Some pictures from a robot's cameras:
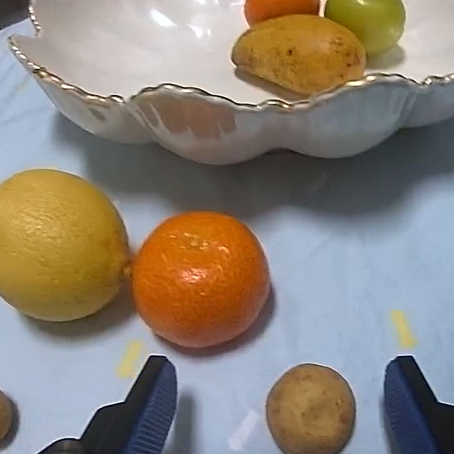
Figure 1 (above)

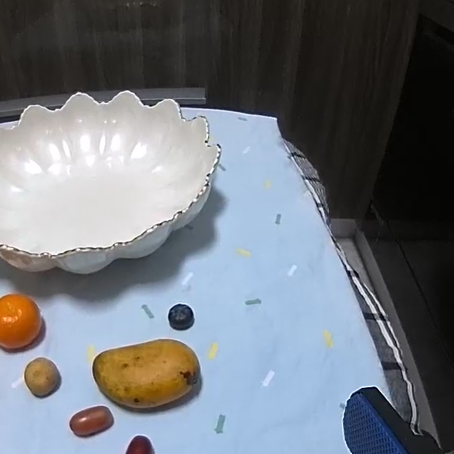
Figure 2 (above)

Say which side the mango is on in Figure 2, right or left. left
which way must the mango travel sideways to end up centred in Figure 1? left
